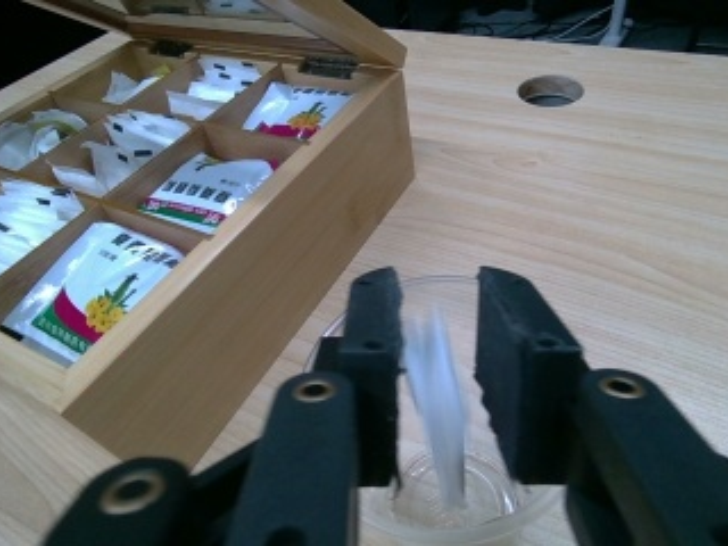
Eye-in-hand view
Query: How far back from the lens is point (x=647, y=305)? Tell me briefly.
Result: In camera coordinates, point (x=647, y=305) has a depth of 231 mm.
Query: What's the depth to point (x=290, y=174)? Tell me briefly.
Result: Point (x=290, y=174) is at a depth of 223 mm.
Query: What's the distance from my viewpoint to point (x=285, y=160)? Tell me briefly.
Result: From the lens, point (x=285, y=160) is about 251 mm away.
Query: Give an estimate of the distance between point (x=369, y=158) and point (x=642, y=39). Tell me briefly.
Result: The distance of point (x=369, y=158) from point (x=642, y=39) is about 1963 mm.
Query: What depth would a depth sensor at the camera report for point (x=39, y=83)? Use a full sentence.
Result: In this image, the depth of point (x=39, y=83) is roughly 548 mm.
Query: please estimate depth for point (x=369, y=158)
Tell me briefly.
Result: Point (x=369, y=158) appears at a camera distance of 271 mm.
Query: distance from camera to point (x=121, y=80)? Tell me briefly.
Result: Measured from the camera, point (x=121, y=80) is 355 mm away.
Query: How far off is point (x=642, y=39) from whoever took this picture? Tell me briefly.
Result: The picture puts point (x=642, y=39) at a depth of 1745 mm.
